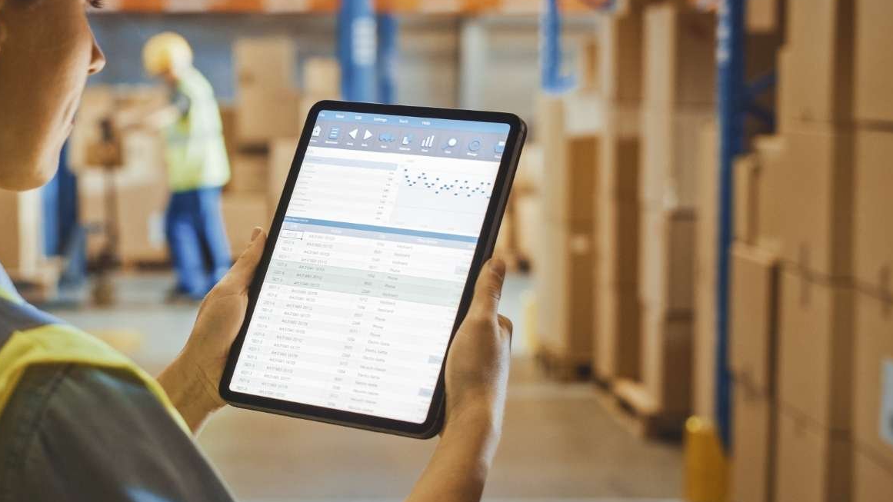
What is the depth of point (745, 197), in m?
4.887
